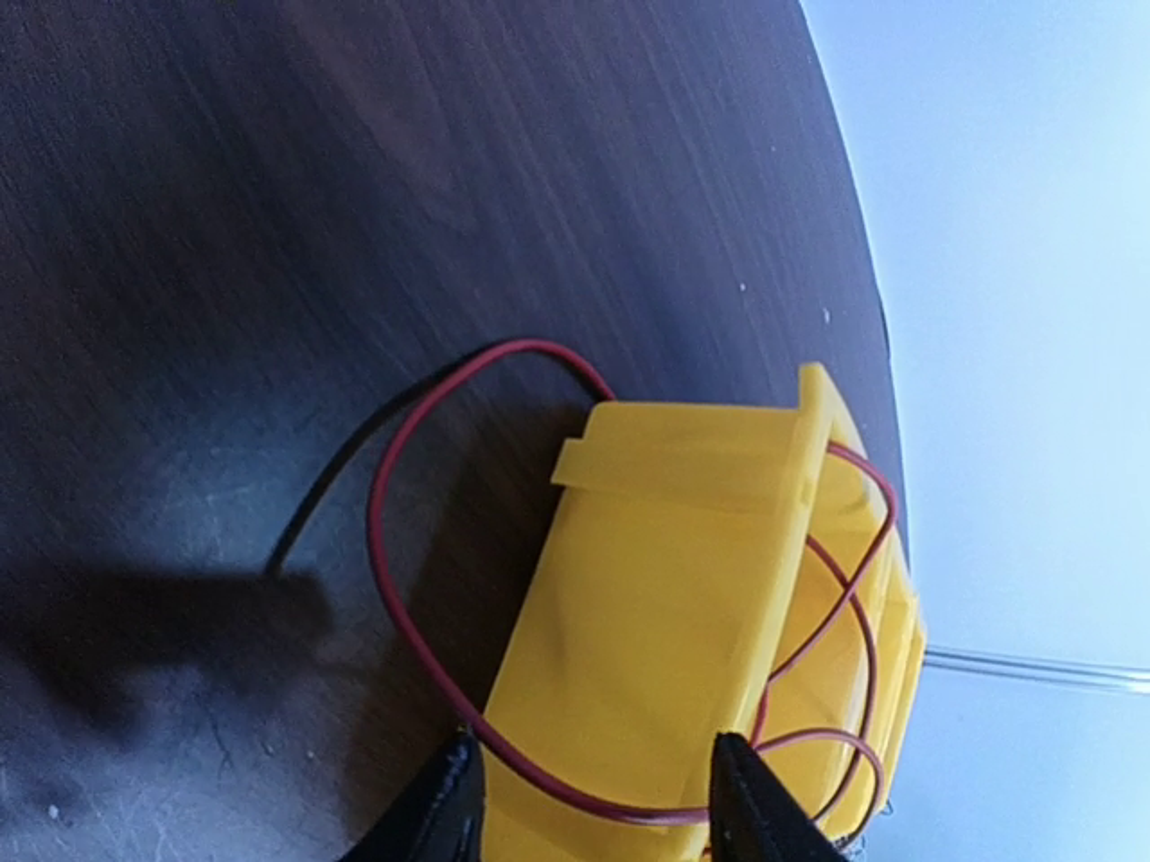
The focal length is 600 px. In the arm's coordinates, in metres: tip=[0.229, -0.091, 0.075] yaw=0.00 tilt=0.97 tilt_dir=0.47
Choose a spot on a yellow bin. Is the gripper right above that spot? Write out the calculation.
Yellow bin: at (676, 584)
Spot straight below the gripper: (373, 656)
Offset right in the picture ≈ 0.050 m
Offset up in the picture ≈ 0.018 m
Picture right, in the arm's axes = (cos(yaw), sin(yaw)) = (cos(0.00), sin(0.00)) = (1.000, 0.000)
Picture up, in the arm's axes = (-sin(yaw), cos(yaw)) = (0.000, 1.000)
Move = offset right · picture right + offset up · picture up = 0.050 · (1.000, 0.000) + 0.018 · (0.000, 1.000) = (0.050, 0.018) m
Target = tip + move = (0.229, -0.091) + (0.050, 0.018) = (0.279, -0.073) m
Distance to move = √(0.050² + 0.018²) = 0.053 m
Lined up (within 0.02 m)? 0.053 ≥ 0.02, so no
